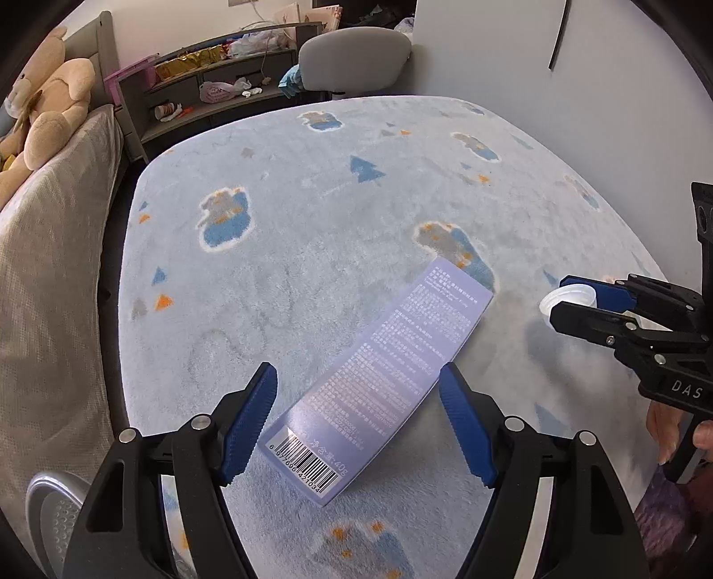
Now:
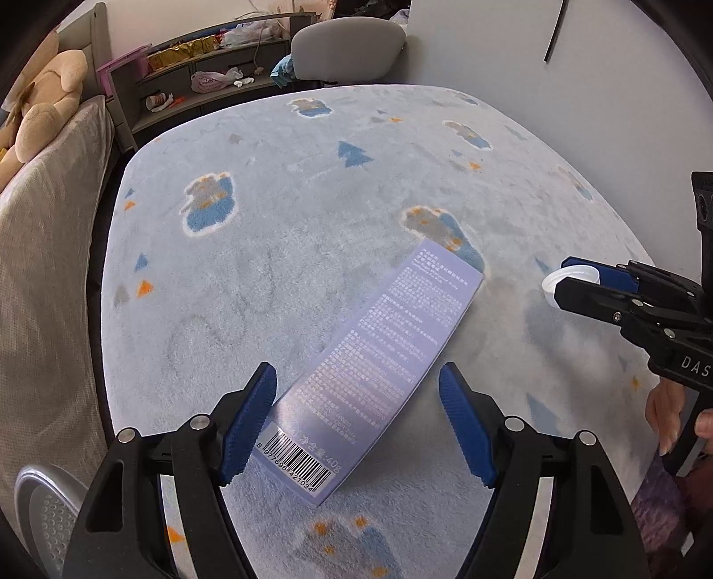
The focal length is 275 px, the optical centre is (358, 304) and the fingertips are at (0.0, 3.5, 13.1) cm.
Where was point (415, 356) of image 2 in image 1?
[423, 369]
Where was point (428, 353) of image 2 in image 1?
[435, 368]
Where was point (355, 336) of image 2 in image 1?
[367, 348]
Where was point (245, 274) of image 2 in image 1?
[264, 290]
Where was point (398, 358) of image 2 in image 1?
[407, 371]
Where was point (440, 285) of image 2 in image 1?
[450, 302]
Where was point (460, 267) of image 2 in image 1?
[469, 285]
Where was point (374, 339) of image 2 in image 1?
[385, 352]
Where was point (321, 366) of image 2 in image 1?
[335, 376]
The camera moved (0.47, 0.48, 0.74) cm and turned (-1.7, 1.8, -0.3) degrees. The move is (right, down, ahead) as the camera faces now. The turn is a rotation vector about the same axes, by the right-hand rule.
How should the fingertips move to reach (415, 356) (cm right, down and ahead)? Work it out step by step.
In image 1: (423, 369)
Lens distortion: small
With the camera's turn undone = (423, 369) rotated by (1.7, -1.8, 0.3) degrees = (413, 360)
Disparity in y = 360 - 356 = 4 px, too small to triangulate
Depth: about 12.3 cm
Right of the camera = (x - centre x) * depth / focal length = (415 - 358) * 12.3 / 275 = 2.5 cm
Down from the camera = (y - centre y) * depth / focal length = (356 - 304) * 12.3 / 275 = 2.3 cm
Offset = (right, down, depth) - fingertips = (2.5, 2.3, 12.3) - (0.0, 3.5, 13.1) = (2.5, -1.2, -0.8) cm
Would closing now pinch that exact spot? maybe
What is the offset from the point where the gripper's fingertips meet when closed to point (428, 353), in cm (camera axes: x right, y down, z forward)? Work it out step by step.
In image 1: (435, 368)
Lens distortion: small
With the camera's turn undone = (435, 368) rotated by (1.7, -1.8, 0.3) degrees = (425, 359)
Disparity in y = 359 - 353 = 6 px, too small to triangulate
Depth: about 12.4 cm
Right of the camera: about 3.3 cm
Down from the camera: about 2.3 cm
Offset = (right, down, depth) - fingertips = (3.3, 2.3, 12.4) - (0.0, 3.5, 13.1) = (3.3, -1.2, -0.7) cm
Would closing now pinch that exact spot? maybe
